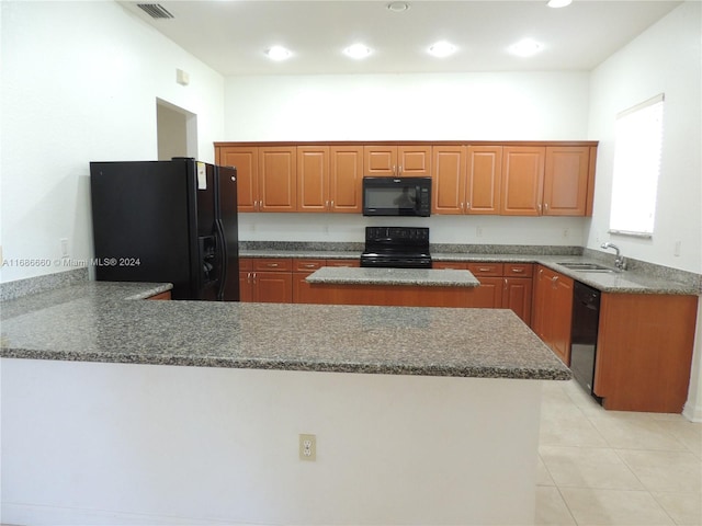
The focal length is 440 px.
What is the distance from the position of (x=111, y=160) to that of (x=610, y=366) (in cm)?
370

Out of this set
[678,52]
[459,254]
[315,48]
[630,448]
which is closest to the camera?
[630,448]

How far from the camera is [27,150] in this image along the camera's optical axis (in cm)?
235

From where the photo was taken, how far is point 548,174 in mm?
4496

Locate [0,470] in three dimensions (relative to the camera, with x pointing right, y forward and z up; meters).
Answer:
(-1.45, 1.80, -0.86)

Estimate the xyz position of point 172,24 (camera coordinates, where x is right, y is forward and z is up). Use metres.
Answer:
(-1.40, 3.44, 1.88)

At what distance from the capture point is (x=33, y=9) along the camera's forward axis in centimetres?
235

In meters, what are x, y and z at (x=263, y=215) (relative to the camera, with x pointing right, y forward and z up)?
(-1.02, 5.12, 0.56)

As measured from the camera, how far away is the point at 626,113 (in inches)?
147

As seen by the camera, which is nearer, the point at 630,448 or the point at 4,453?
the point at 4,453

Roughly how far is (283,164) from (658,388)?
3828mm

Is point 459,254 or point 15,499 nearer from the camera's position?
point 15,499

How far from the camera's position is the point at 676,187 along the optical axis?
300 cm

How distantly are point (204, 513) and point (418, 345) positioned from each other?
42.7 inches

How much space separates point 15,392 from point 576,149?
4.81m

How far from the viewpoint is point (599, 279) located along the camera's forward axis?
122 inches

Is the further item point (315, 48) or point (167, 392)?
point (315, 48)

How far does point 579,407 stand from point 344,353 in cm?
231

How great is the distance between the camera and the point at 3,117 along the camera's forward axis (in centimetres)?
220

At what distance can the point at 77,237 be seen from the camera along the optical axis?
2.75m

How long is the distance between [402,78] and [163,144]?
9.54 feet

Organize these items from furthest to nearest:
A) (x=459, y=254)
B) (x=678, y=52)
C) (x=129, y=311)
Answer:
(x=459, y=254) > (x=678, y=52) > (x=129, y=311)

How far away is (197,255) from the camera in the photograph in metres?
2.76
